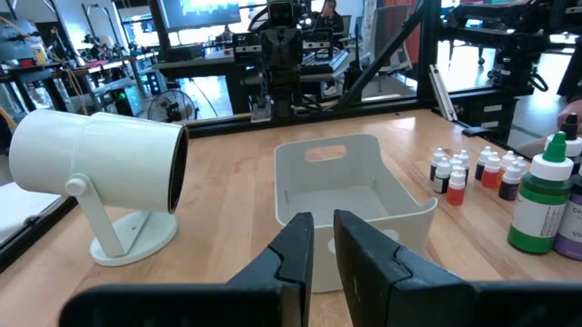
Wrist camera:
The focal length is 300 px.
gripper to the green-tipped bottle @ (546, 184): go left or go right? right
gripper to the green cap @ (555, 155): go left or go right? right
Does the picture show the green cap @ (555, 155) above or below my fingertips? above
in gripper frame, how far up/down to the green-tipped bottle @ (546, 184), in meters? down by 0.045
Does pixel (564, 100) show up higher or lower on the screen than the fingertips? higher
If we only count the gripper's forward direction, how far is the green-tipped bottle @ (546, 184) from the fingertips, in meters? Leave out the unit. 0.136
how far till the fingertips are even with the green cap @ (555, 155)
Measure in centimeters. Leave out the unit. 13.9
